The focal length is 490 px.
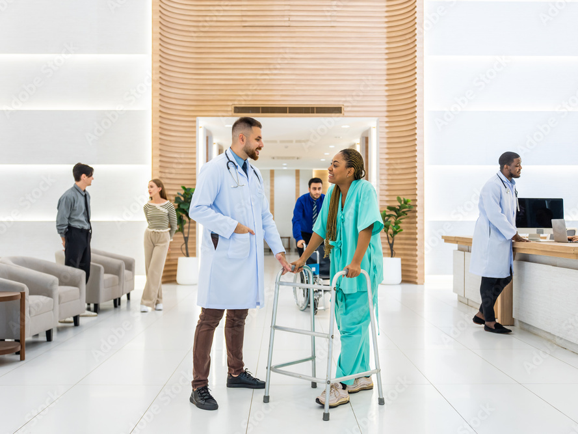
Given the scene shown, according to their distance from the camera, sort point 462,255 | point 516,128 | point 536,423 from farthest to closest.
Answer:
point 516,128, point 462,255, point 536,423

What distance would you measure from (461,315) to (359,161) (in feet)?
11.6

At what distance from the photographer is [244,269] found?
2.95 m

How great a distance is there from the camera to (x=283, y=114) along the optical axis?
8759 mm

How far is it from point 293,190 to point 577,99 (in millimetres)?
10696

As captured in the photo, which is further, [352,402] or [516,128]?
[516,128]

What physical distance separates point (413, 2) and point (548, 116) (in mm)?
3116

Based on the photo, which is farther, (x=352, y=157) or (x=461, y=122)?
(x=461, y=122)

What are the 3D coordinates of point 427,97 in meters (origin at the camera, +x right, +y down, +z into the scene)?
(2.48, -2.13, 8.65)

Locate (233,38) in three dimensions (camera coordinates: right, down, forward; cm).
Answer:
(-100, -320, 875)

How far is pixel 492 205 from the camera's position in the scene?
4804 millimetres

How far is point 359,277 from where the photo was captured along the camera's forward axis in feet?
9.52

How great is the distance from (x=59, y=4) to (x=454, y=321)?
8.23 m

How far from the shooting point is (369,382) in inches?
126

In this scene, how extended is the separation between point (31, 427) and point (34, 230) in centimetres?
667

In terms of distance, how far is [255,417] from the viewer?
107 inches

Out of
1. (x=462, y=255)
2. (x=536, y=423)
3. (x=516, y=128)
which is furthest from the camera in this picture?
(x=516, y=128)

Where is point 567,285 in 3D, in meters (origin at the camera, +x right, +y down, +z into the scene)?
(2.34, 0.57, 4.05)

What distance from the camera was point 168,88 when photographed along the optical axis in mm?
8679

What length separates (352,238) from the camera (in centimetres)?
296

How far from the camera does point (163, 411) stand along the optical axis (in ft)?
9.23

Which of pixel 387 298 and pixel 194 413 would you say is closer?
pixel 194 413

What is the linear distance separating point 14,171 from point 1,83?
1.55 m
